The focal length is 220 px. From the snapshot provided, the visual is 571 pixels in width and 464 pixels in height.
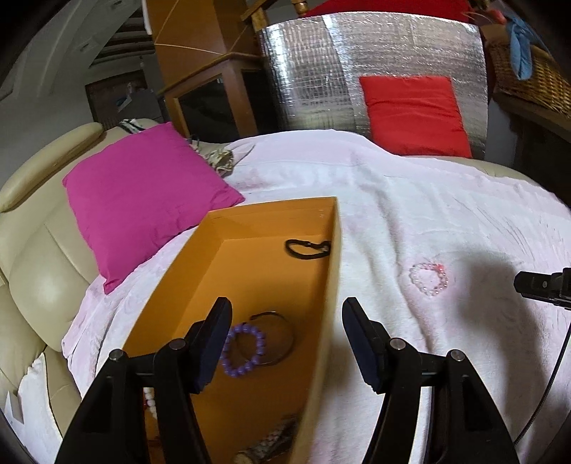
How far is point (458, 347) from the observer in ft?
0.474

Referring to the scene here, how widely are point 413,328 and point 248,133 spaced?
897mm

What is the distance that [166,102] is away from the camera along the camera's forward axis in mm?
776

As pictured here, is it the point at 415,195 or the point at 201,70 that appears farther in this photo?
the point at 201,70

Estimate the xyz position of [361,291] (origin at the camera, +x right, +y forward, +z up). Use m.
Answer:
(0.086, 0.234, -0.052)

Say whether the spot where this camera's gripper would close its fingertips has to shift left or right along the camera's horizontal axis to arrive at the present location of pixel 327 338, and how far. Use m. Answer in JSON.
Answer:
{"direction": "right", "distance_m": 0.035}

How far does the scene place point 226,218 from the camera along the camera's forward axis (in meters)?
0.331

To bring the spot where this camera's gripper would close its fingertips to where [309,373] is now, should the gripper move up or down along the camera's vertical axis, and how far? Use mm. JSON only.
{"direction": "down", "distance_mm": 80}

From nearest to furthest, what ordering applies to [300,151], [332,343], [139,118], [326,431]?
[326,431]
[332,343]
[300,151]
[139,118]

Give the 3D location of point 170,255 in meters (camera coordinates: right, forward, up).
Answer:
(-0.228, 0.394, -0.020)

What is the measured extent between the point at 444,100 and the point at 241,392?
101.1cm

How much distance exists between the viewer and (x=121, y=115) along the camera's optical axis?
2.753 metres

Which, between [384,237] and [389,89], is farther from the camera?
[389,89]

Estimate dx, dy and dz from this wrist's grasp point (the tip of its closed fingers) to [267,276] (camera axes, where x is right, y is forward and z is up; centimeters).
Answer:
(-2.2, 14.8, -0.4)

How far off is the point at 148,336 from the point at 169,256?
0.219m

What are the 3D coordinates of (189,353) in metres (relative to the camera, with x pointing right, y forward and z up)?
(-0.037, 0.071, -0.041)

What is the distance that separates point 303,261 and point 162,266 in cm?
27.6

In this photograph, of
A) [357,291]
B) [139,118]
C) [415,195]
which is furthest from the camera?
[139,118]

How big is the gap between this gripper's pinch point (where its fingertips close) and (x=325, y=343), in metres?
0.059

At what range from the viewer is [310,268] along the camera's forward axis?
0.267 metres

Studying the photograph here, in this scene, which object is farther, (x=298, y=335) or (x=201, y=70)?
(x=201, y=70)

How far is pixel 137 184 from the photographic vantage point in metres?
0.390

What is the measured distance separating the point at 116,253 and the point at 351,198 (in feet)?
1.571

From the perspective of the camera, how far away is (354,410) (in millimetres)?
139

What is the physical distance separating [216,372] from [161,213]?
34.2cm

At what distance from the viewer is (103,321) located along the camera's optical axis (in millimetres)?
289

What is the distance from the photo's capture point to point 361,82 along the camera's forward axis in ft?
2.230
